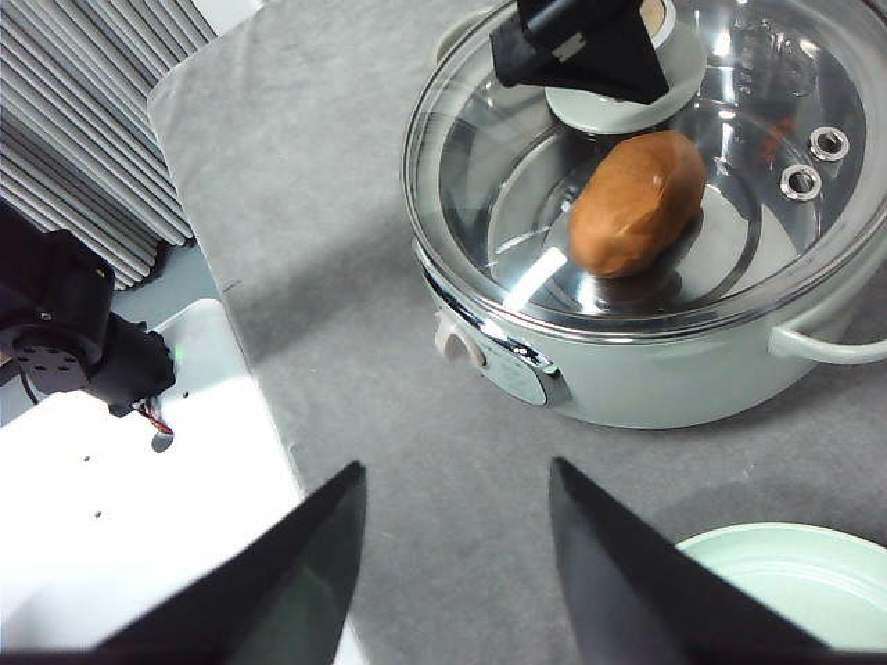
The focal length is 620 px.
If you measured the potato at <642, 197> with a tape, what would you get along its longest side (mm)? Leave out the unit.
89

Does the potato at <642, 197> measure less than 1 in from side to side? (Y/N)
N

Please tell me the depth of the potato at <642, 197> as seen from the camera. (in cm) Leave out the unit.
33.1

